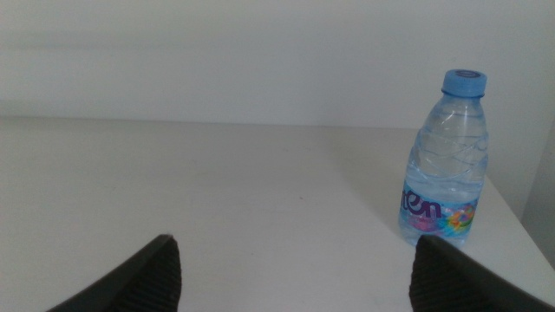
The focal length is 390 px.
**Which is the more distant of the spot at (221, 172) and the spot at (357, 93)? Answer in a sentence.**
The farther one is the spot at (357, 93).

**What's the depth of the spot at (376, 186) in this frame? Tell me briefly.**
Roughly 47.8 centimeters.

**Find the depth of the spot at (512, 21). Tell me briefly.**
Maybe 54.0 centimeters.

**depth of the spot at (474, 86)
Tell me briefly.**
Roughly 30.3 centimeters.

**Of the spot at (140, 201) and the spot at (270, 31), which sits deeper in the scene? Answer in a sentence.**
The spot at (270, 31) is the more distant one.

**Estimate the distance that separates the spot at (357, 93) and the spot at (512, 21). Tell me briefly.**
roughly 22.7 centimeters

